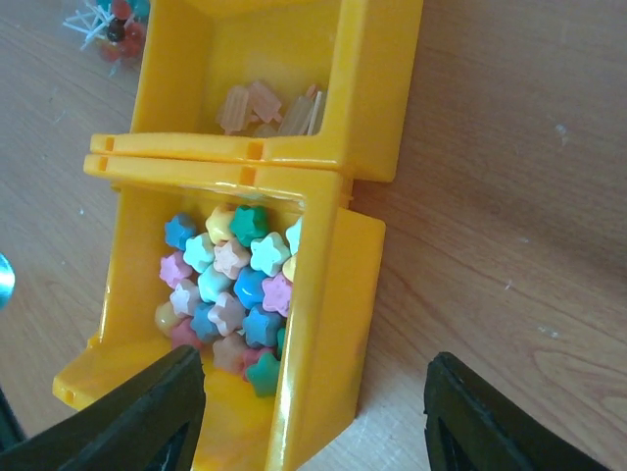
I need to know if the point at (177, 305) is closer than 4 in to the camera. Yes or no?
No
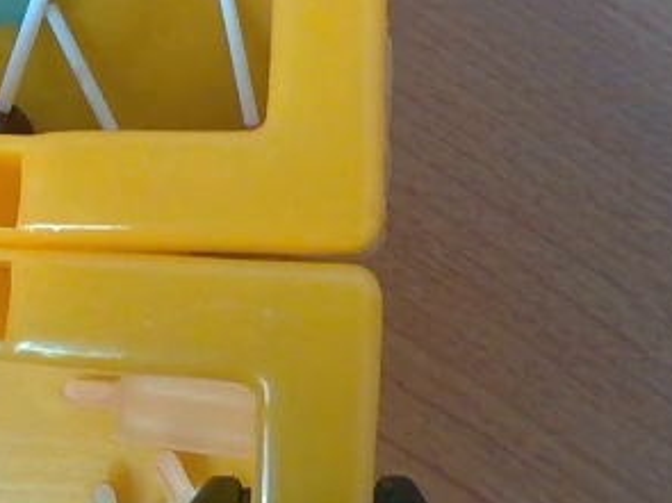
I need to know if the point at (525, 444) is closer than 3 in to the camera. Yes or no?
No
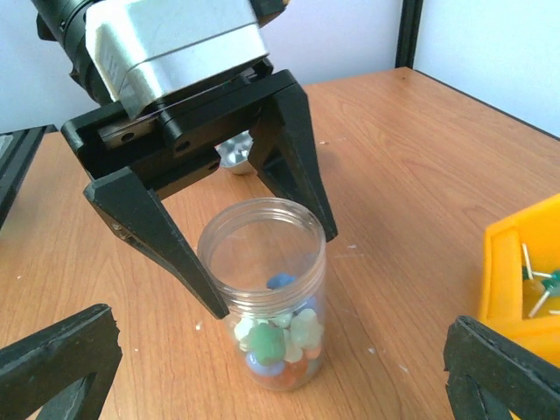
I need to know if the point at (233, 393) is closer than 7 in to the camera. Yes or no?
No
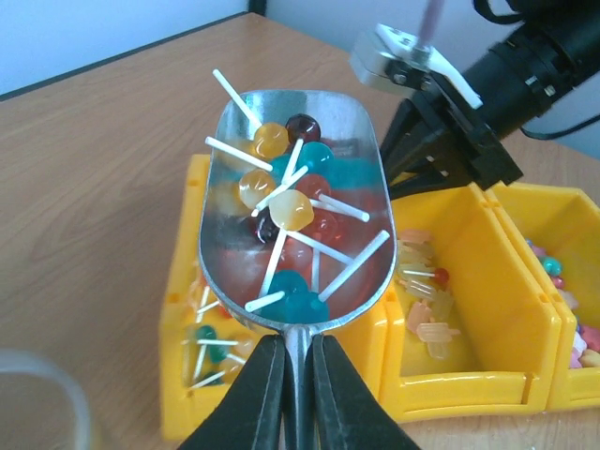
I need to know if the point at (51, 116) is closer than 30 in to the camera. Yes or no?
Yes
